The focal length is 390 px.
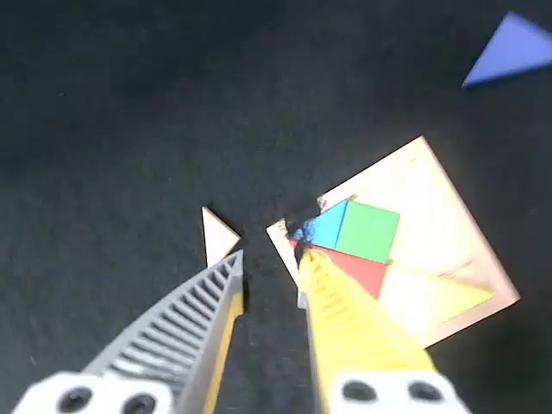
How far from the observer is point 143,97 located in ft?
0.926

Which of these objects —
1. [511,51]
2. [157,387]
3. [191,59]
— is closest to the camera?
[157,387]

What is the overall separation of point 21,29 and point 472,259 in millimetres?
355

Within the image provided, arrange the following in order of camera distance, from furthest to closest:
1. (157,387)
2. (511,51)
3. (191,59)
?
1. (191,59)
2. (511,51)
3. (157,387)

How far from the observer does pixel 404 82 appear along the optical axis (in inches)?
10.04

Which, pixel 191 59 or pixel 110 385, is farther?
pixel 191 59

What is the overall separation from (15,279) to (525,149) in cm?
37.1

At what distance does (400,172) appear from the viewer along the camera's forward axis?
25.7 centimetres

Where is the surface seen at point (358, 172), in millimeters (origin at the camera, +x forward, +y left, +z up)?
(263, -61, 19)

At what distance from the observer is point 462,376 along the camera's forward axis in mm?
261

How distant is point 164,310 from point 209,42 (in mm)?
223

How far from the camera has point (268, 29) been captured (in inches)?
10.41

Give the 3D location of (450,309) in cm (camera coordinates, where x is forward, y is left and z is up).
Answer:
(25.7, -12.0, -7.0)

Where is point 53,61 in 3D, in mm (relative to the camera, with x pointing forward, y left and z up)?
(289, 157, 103)

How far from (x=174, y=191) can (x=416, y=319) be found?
18.7 cm

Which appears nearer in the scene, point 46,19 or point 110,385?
point 110,385

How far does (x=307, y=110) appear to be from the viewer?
0.265m

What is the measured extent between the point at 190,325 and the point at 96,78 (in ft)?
0.821

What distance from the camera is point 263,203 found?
0.274 meters

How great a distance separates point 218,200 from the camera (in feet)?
0.913

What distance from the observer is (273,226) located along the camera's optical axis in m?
0.270

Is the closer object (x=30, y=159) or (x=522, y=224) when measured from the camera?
(x=522, y=224)

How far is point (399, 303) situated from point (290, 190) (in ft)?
0.342
